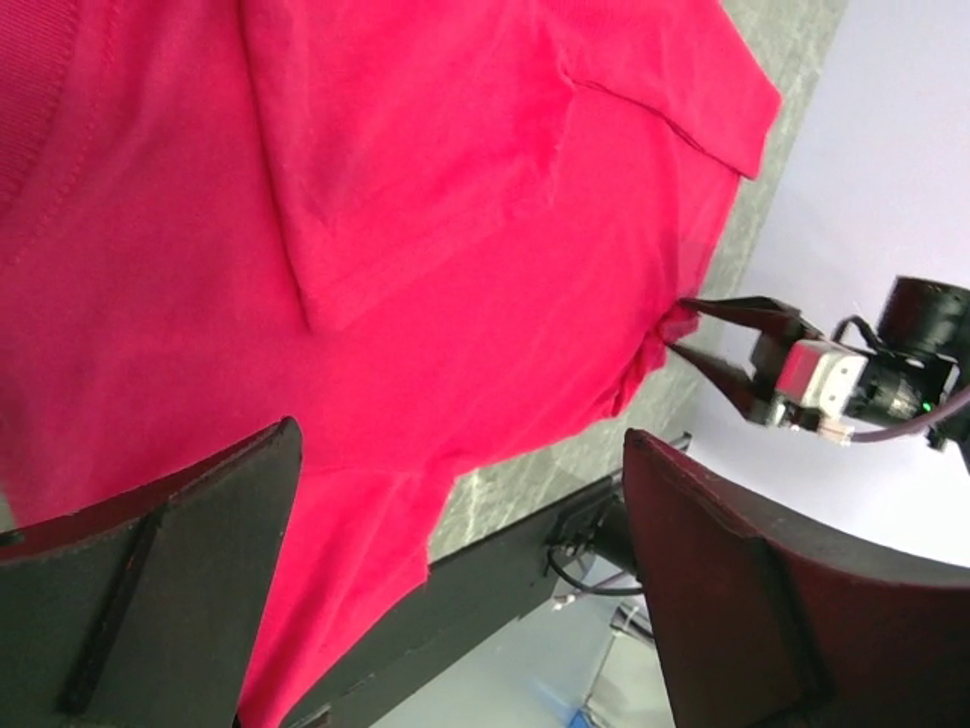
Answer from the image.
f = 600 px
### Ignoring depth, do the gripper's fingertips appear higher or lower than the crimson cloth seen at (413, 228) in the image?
lower

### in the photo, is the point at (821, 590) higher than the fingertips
nope

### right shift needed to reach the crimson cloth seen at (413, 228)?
nope

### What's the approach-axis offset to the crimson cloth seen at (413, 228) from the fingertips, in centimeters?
13.2 cm

